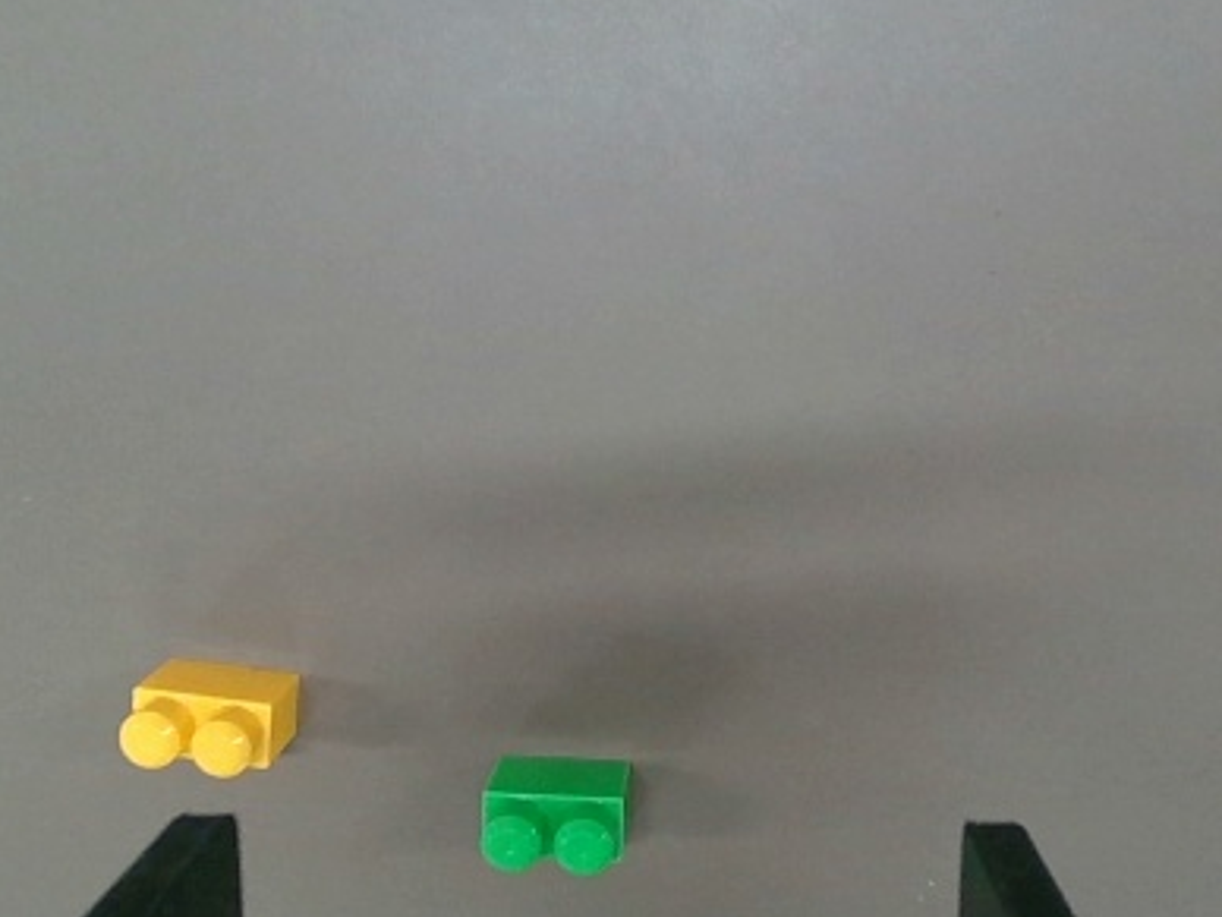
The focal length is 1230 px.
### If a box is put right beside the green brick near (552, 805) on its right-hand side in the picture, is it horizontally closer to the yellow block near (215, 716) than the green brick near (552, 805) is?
No.

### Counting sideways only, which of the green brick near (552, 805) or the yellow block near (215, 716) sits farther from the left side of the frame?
The green brick.

